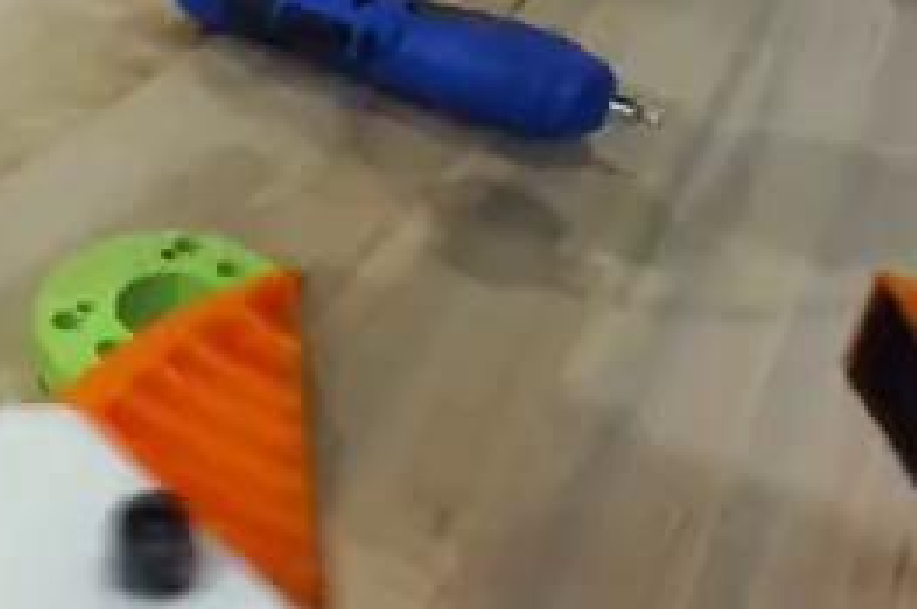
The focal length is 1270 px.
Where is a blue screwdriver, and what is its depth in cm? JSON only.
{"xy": [477, 64], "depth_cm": 54.1}
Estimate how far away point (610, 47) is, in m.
0.648
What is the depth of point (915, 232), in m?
0.540
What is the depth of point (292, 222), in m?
0.492
